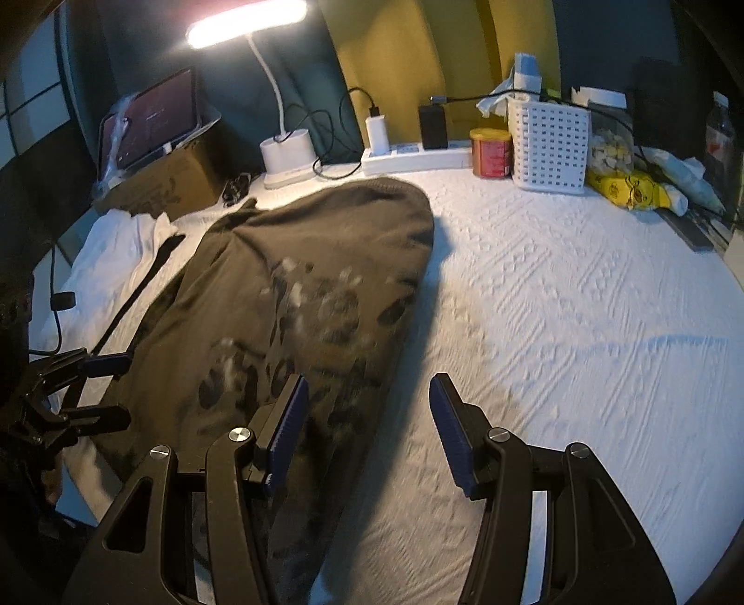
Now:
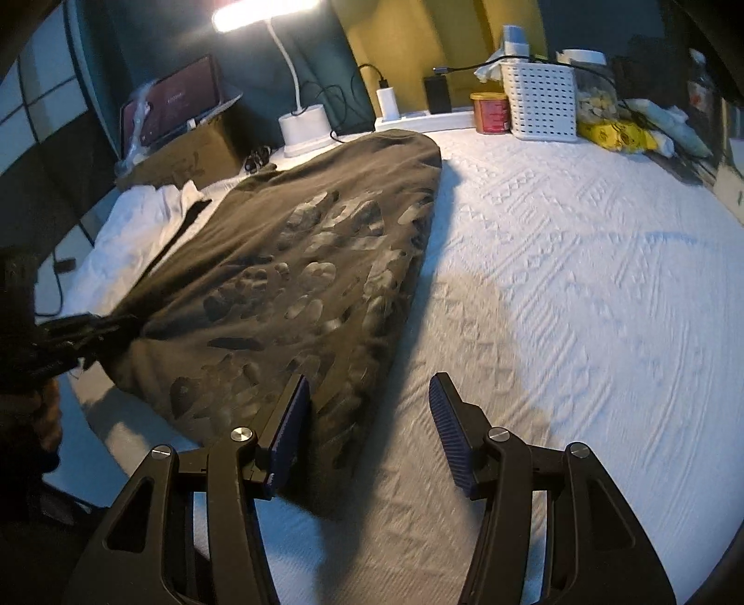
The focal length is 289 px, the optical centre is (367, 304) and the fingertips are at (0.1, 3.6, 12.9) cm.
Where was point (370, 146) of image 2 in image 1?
[356, 197]
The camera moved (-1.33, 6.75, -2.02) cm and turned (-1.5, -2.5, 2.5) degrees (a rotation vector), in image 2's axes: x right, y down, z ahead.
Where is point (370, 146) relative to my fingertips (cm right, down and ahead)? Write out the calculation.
Same point in image 1: (356, 197)
Lens distortion: too large to triangulate
Depth ≈ 29.0 cm
Right of the camera ≈ 0.3 cm
Down from the camera ≈ -17.7 cm
Offset = (right, down, depth) - fingertips = (0.3, -17.7, 29.0) - (0.1, 3.6, 12.9) = (0.2, -21.3, 16.1) cm
Would closing now pinch that exact spot? no
